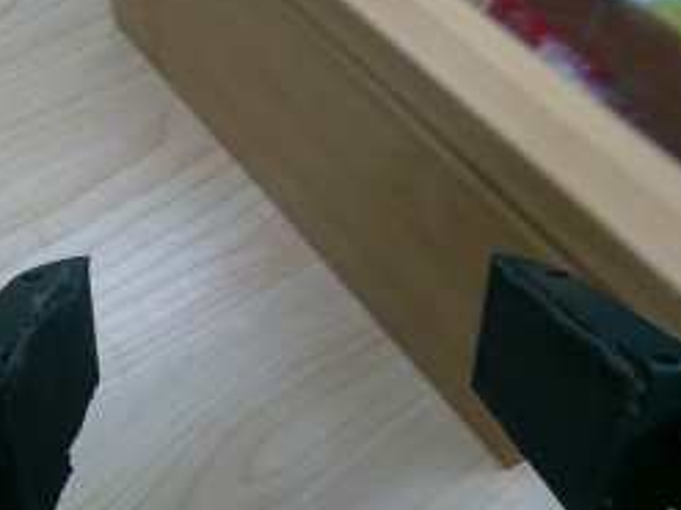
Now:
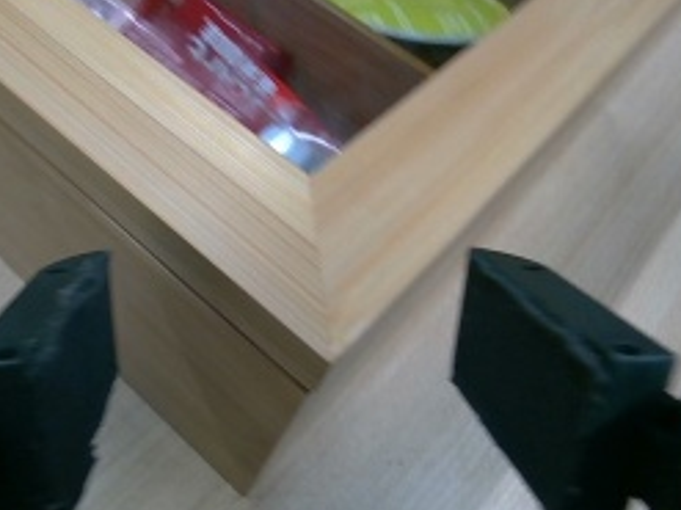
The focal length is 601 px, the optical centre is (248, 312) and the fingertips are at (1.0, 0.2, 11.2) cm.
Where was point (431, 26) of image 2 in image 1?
out of view
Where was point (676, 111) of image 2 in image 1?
out of view
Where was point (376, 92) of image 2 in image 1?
out of view
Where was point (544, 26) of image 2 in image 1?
out of view
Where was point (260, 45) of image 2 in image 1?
[593, 65]
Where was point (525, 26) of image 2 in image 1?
out of view
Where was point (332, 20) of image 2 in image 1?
[678, 49]
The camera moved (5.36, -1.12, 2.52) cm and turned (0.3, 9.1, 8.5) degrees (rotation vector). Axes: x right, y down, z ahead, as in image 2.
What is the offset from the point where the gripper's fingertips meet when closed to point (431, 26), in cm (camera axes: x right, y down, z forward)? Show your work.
In image 1: out of view, so can't triangulate
Depth ≈ 14.5 cm
Right of the camera = (x − centre x) × depth ÷ focal length = (431 − 248) × 14.5 ÷ 601 = 4.4 cm
Down from the camera = (y − centre y) × depth ÷ focal length = (26 − 312) × 14.5 ÷ 601 = -6.9 cm
From the fingertips = (right, down, depth) − fingertips = (4.4, -6.9, 14.5) − (1.0, 0.2, 11.2) = (3.4, -7.1, 3.3) cm
Would the fingertips close on that exact spot? no
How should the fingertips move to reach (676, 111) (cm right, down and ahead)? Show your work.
In image 1: out of view, so can't triangulate
Depth ≈ 26.3 cm
Right of the camera ≈ 19.0 cm
Down from the camera ≈ -8.9 cm
From the fingertips = (right, down, depth) − fingertips = (19.0, -8.9, 26.3) − (1.0, 0.2, 11.2) = (18.0, -9.1, 15.1) cm
Would the fingertips close on that exact spot? no
